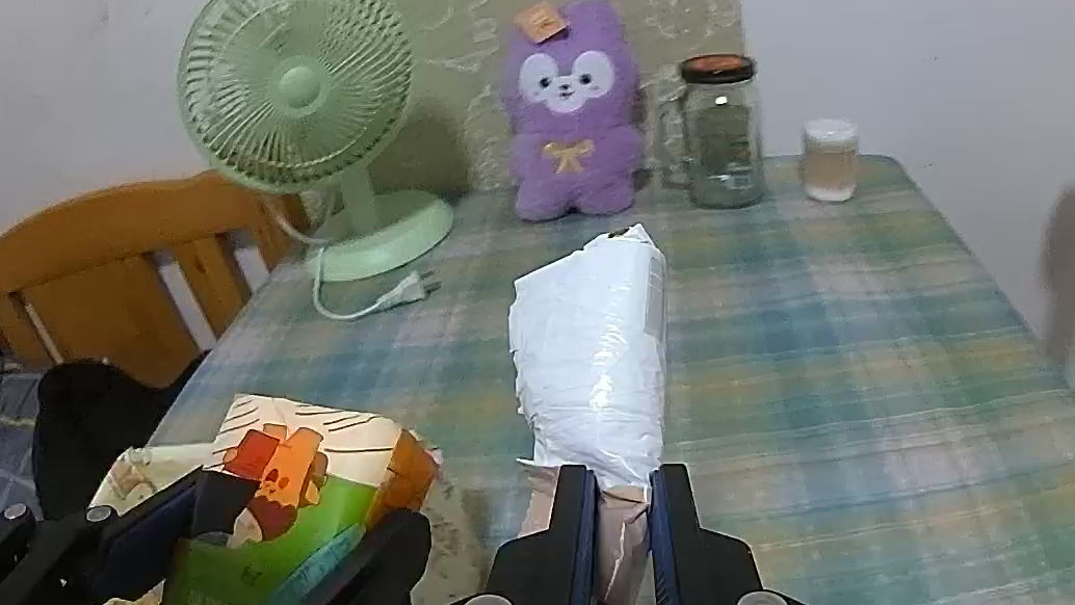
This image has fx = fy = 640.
What is the depth of the white plastic-wrapped pack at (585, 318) relative to the purple plush, as seen from the camera: closer or farther?
Answer:
Closer
Hey, quick question: would the purple plush be too wide for the gripper if the fingers open to 200 mm? (yes/no)
Answer:
No
In the image, to move the white plastic-wrapped pack to the purple plush, is the direction down or up?
Answer:
Up
